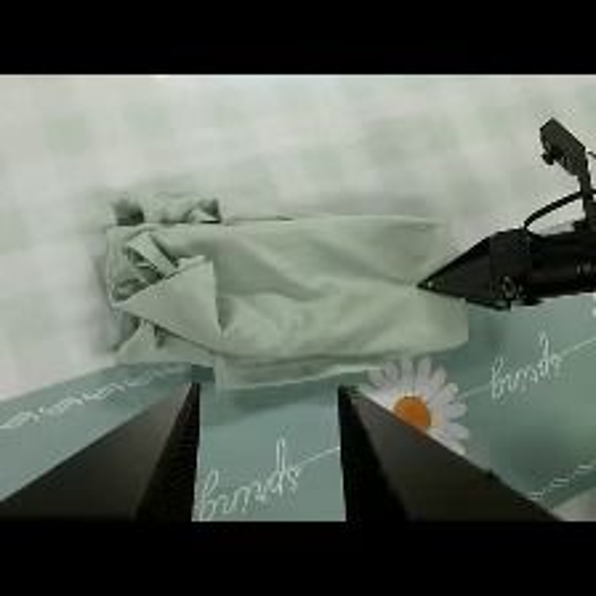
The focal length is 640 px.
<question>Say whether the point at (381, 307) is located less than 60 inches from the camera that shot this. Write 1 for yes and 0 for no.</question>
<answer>1</answer>
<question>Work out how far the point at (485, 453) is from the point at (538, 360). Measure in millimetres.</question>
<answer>121 millimetres</answer>
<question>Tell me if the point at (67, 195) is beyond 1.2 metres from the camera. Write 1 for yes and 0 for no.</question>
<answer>0</answer>
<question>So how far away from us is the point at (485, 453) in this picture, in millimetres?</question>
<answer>609 millimetres</answer>
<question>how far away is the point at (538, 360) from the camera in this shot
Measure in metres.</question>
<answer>0.66 metres</answer>
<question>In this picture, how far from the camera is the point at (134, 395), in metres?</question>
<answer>0.52 metres</answer>
